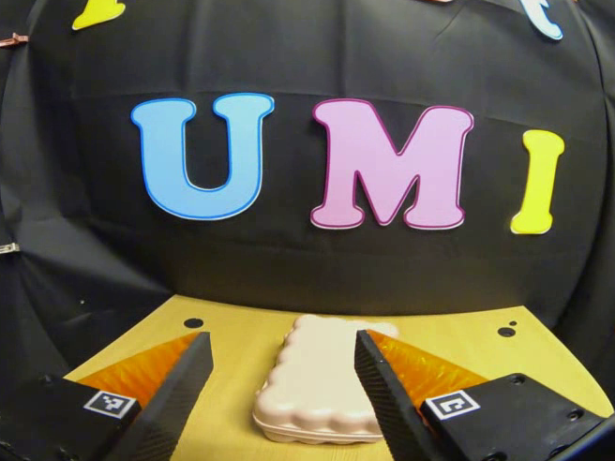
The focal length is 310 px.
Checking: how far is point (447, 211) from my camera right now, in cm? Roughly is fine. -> roughly 64 cm
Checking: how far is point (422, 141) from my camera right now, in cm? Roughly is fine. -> roughly 58 cm
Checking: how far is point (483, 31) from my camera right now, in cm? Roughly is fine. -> roughly 50 cm
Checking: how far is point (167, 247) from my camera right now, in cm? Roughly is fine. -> roughly 73 cm
